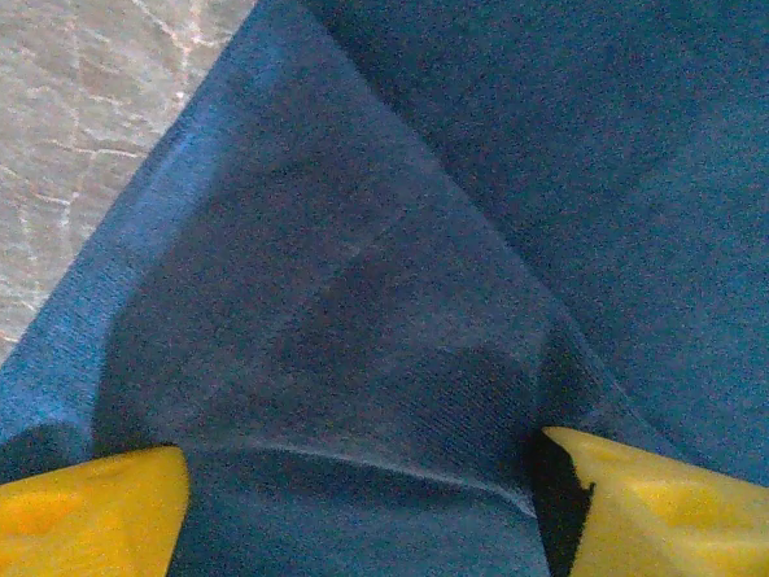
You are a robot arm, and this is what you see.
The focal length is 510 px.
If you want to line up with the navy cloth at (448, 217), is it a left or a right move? right
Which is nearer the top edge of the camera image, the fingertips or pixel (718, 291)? pixel (718, 291)
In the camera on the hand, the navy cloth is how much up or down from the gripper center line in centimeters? up: 4.3 cm
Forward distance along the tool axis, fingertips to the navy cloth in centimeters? about 1.1 cm
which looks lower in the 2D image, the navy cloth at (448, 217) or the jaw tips the jaw tips
